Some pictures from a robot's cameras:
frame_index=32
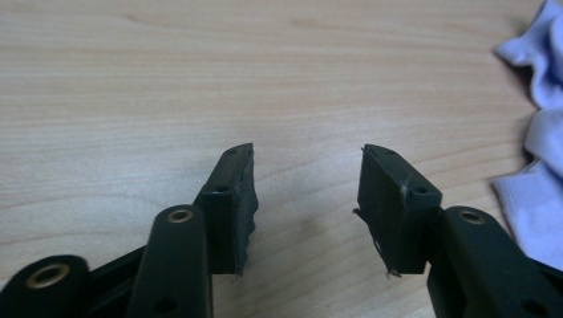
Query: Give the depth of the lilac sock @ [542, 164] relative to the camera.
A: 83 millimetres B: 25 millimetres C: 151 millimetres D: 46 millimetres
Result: C
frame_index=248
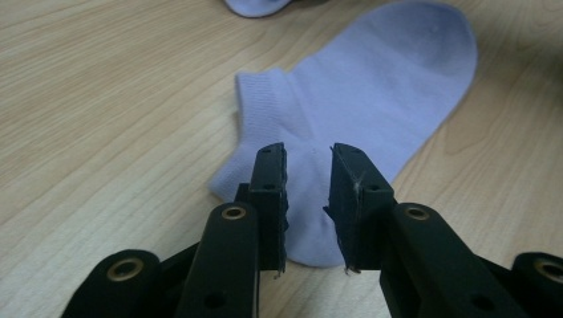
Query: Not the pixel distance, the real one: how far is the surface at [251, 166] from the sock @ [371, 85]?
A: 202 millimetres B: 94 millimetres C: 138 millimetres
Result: B
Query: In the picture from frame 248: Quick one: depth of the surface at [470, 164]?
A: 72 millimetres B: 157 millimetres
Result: B
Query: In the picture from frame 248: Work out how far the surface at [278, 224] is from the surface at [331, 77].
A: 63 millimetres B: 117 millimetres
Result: B
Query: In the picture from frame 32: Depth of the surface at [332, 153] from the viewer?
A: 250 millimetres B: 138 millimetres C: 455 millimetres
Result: B
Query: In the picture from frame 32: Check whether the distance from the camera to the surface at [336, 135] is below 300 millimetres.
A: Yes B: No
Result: A
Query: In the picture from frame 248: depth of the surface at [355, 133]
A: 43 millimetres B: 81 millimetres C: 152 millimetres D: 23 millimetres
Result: C
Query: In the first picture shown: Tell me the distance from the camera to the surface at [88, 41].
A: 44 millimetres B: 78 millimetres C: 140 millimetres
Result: C
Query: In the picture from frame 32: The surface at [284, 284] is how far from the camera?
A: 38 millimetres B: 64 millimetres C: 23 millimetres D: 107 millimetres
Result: D
